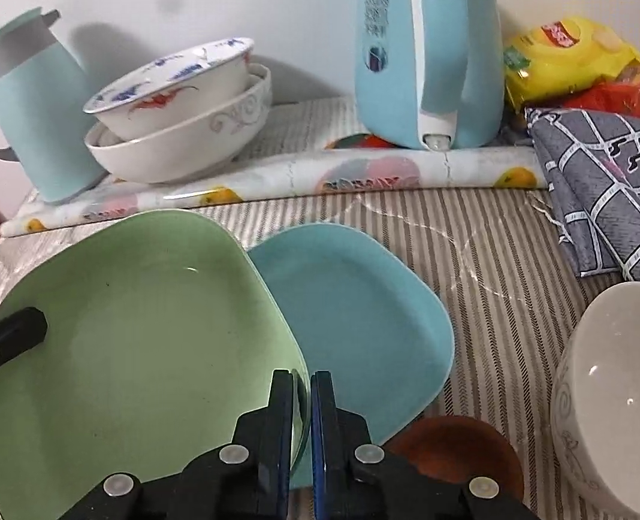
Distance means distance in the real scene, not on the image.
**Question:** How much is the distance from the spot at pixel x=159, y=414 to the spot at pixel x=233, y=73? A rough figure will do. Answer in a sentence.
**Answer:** distance from the spot at pixel x=159, y=414 to the spot at pixel x=233, y=73 is roughly 0.27 m

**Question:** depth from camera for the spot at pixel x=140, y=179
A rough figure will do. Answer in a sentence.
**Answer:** The z-distance from the camera to the spot at pixel x=140, y=179 is 0.30 m.

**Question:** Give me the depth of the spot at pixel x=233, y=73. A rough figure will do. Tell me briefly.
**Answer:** The depth of the spot at pixel x=233, y=73 is 0.29 m.

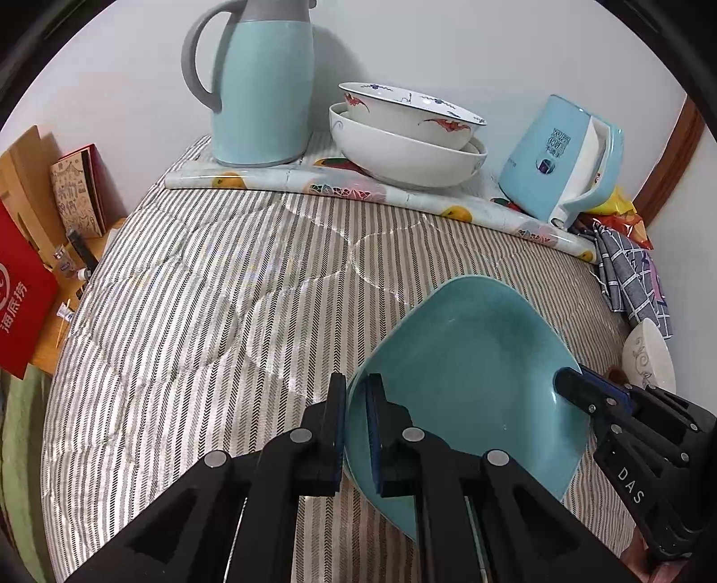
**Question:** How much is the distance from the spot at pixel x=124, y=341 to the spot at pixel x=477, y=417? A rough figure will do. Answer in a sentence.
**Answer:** distance from the spot at pixel x=124, y=341 to the spot at pixel x=477, y=417 is roughly 0.25 m

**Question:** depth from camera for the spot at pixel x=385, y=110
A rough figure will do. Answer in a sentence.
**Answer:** The z-distance from the camera to the spot at pixel x=385, y=110 is 0.21 m.

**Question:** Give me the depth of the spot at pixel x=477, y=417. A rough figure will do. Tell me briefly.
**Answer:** The depth of the spot at pixel x=477, y=417 is 0.14 m.

